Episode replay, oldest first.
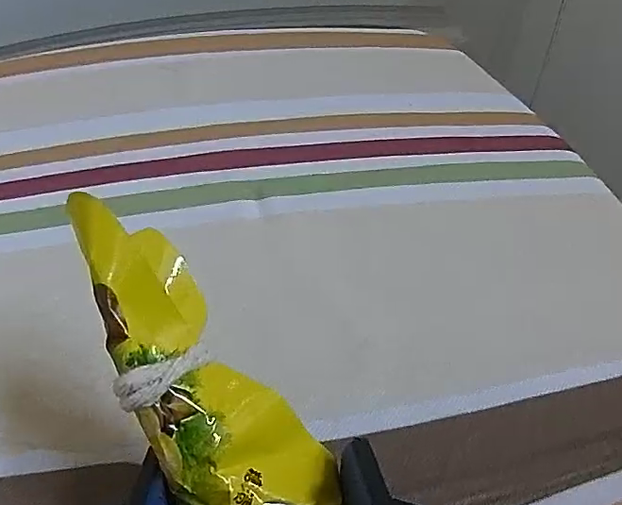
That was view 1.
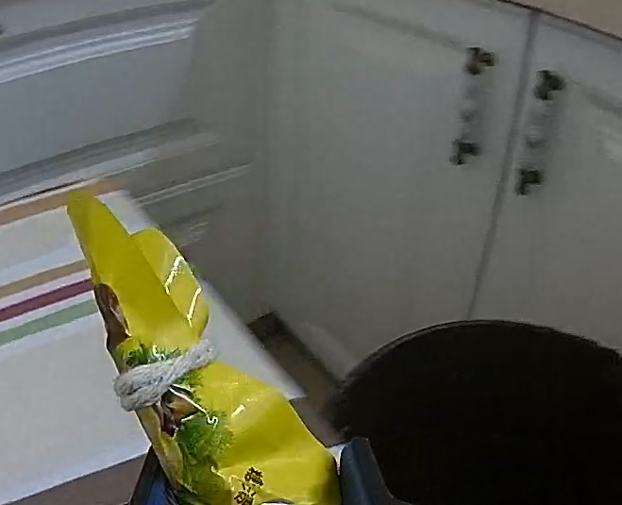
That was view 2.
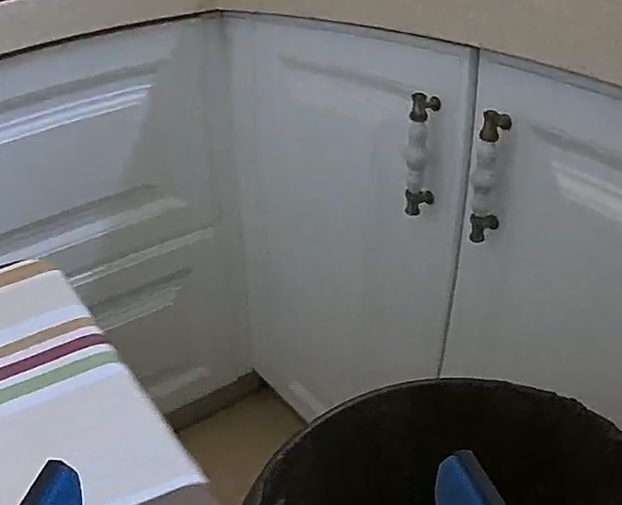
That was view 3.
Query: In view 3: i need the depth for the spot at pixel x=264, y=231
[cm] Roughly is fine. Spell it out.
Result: Eighty-three centimetres
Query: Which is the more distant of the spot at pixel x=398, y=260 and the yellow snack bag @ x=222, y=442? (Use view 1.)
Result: The spot at pixel x=398, y=260
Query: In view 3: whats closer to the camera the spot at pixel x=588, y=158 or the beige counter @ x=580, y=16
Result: The beige counter @ x=580, y=16
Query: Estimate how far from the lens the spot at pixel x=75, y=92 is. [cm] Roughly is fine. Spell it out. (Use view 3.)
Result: Sixty-five centimetres
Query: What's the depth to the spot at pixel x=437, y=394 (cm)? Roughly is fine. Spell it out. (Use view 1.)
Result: Fifteen centimetres
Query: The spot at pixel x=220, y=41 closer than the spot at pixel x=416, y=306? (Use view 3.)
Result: No
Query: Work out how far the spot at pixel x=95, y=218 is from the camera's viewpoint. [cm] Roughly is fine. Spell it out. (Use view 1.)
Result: Ten centimetres
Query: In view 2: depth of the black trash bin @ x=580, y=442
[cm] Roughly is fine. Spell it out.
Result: Thirty-nine centimetres
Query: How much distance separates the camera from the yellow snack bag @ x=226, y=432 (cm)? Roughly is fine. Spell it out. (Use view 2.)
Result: Ten centimetres
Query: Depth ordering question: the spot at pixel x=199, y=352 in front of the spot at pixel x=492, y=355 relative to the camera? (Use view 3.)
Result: No
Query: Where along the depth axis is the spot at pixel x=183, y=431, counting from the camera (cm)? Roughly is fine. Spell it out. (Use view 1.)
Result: Nine centimetres
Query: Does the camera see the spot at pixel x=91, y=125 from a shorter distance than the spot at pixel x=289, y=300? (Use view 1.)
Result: No
